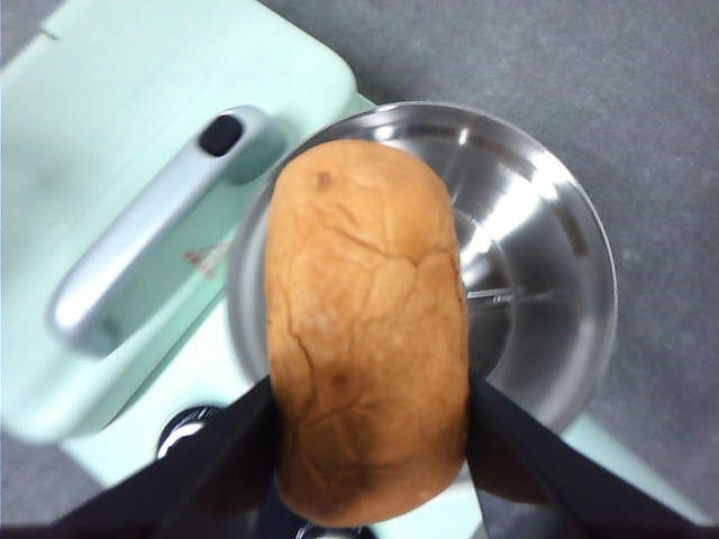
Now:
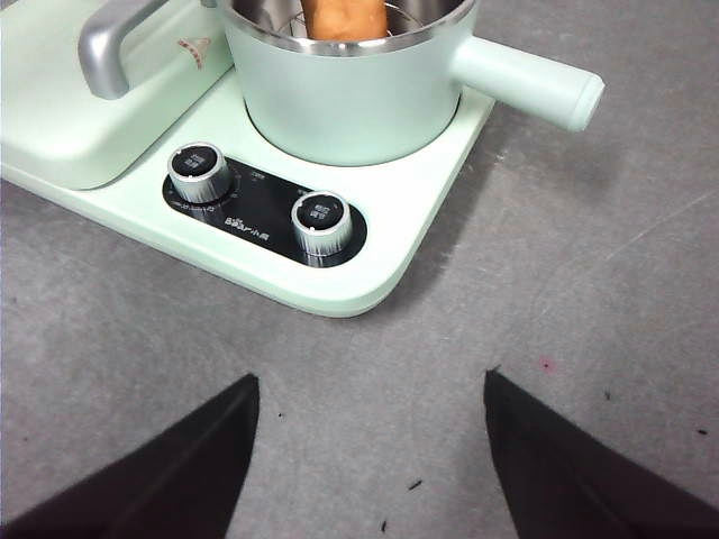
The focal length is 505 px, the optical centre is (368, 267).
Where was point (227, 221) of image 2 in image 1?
hidden
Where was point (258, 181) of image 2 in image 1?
hidden
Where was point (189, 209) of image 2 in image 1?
hidden
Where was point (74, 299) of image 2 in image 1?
[71, 490]
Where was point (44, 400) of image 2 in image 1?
out of view
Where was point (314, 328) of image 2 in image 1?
out of view
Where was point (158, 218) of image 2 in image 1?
hidden
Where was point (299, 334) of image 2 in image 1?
out of view
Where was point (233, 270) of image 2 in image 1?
out of view
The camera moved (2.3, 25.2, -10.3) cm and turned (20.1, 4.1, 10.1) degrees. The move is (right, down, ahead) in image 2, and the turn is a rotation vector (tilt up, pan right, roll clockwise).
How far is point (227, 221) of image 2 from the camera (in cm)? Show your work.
Same point in image 1: hidden, so can't triangulate
Depth: about 30.2 cm
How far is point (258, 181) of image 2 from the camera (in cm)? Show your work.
Same point in image 1: hidden, so can't triangulate
Depth: about 31.9 cm
